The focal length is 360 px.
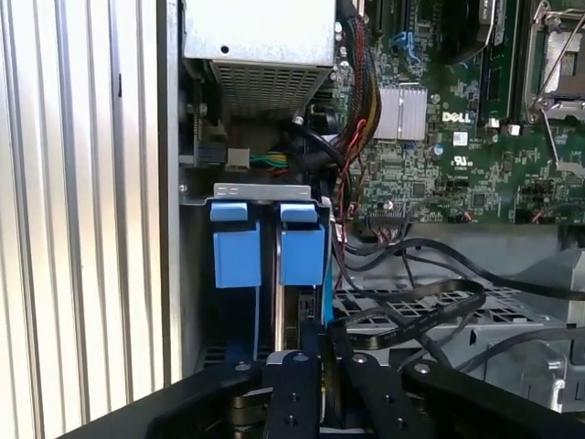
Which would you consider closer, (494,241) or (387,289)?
(387,289)

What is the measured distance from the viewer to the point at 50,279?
0.985 feet

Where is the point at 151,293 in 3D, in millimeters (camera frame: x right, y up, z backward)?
(-122, -60, -313)

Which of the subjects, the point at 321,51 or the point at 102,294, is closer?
the point at 321,51

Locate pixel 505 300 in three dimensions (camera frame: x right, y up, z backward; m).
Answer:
(0.177, -0.063, -0.297)

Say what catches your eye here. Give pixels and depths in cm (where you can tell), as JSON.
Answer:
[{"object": "green motherboard", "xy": [458, 138], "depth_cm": 31.3}, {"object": "disk", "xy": [301, 255], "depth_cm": 17.0}, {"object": "black wires", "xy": [430, 320]}]

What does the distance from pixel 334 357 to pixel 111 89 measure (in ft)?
0.920

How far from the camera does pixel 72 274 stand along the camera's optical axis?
0.303 m

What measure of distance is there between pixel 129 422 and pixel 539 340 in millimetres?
224

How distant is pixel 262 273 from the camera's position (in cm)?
18.0

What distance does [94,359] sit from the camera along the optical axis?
1.023 feet

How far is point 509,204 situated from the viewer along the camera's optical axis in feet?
1.086

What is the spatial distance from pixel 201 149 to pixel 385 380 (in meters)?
0.131

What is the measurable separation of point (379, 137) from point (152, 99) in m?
0.191

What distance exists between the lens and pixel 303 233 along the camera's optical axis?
169 mm

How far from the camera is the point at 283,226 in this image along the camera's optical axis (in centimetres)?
17.1

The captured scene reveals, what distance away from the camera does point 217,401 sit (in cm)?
9.2
